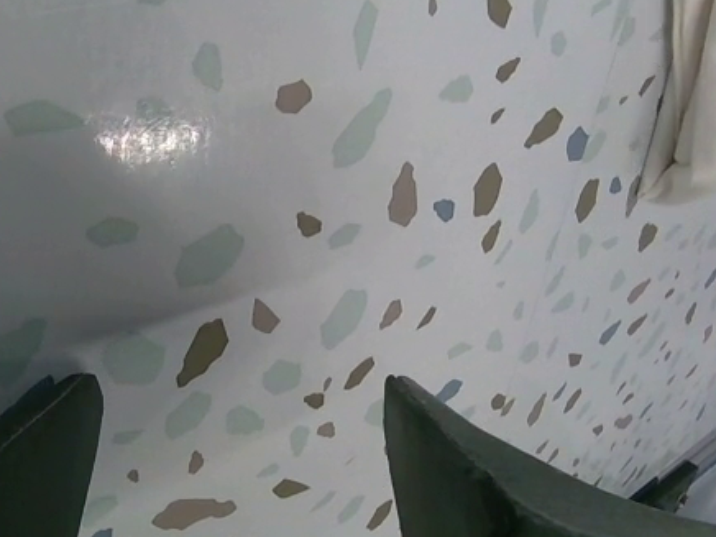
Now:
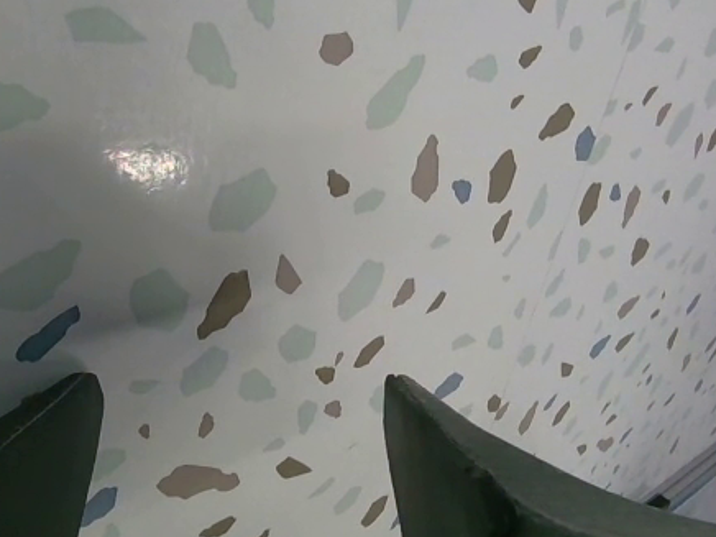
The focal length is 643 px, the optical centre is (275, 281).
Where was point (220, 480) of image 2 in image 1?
[216, 508]
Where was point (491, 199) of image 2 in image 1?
[477, 213]
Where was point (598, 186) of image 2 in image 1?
[595, 182]
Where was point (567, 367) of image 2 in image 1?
[575, 356]
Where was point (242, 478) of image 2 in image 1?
[238, 504]
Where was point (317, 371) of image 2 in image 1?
[306, 399]
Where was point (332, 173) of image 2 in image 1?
[302, 215]
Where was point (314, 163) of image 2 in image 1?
[281, 209]
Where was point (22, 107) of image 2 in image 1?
out of view
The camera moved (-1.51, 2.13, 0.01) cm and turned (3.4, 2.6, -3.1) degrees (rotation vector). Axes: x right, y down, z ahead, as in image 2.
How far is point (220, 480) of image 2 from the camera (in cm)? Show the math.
Match in image 1: (216, 508)
Lens distortion: small
Corrected for the turn = (216, 508) rotated by (-3.4, -2.6, 3.1) degrees = (171, 549)
Disparity in y = 549 − 480 = 69 px
Pixels from centre = 549 − 281 = 268 px
Depth = (focal length × move down − pixels from centre × move ahead) ÷ disparity = (643 × 2.13 − 268 × 0.01) ÷ 69 = (1369.59 − 2.68) ÷ 69 = 1366.91 ÷ 69 = 19.8 cm
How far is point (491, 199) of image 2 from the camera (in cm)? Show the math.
Match in image 1: (477, 213)
Lens distortion: small
Corrected for the turn = (477, 213) rotated by (-3.4, -2.6, 3.1) degrees = (447, 262)
Disparity in y = 262 − 199 = 63 px
Pixels from centre = 262 − 281 = -19 px
Depth = (focal length × move down − pixels from centre × move ahead) ÷ disparity = (643 × 2.13 − (-19) × 0.01) ÷ 63 = (1369.59 − (-0.19)) ÷ 63 = 1369.78 ÷ 63 = 21.7 cm
